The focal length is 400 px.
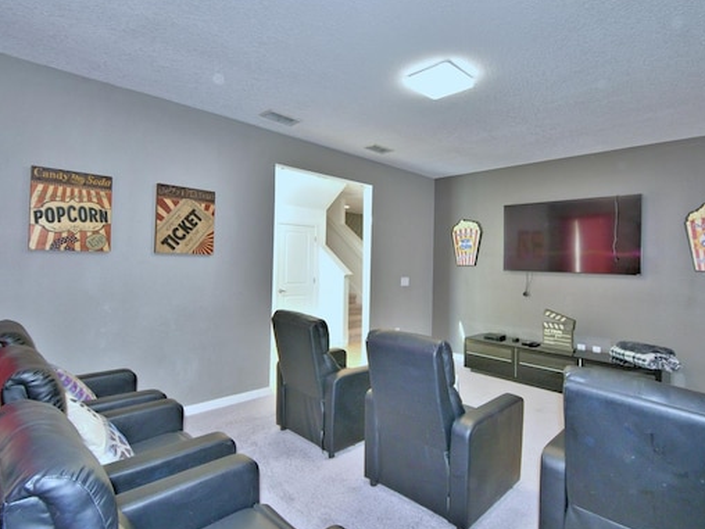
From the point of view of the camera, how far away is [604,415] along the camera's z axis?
1.43 metres

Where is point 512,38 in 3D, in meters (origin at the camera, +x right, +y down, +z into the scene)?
(0.95, -1.34, 2.31)

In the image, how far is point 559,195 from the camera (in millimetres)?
4860

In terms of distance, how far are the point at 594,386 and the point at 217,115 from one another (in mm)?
3696

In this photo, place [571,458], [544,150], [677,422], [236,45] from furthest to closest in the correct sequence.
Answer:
[544,150], [236,45], [571,458], [677,422]

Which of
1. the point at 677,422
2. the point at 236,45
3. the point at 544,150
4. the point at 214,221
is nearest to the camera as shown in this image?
the point at 677,422

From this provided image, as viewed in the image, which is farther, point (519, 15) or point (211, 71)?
point (211, 71)

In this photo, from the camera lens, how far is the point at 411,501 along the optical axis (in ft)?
7.75

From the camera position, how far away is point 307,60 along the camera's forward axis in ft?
8.76

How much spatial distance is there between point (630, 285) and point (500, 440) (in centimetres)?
314

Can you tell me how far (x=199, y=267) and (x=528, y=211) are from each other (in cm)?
397

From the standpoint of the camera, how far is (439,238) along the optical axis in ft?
20.2

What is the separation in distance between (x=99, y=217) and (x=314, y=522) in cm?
266

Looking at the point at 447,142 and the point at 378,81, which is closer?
the point at 378,81

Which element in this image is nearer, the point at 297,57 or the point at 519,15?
the point at 519,15

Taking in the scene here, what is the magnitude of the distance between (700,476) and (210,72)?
3.42 meters

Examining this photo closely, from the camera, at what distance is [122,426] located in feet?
6.85

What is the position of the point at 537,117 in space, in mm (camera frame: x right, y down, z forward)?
(1675, -1329, 3520)

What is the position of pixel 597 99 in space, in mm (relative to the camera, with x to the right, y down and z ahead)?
(1953, -1316, 3086)

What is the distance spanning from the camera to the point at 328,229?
8.86 metres

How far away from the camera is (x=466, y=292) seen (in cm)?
580

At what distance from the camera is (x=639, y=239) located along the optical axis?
423 centimetres

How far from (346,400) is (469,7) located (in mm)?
2546
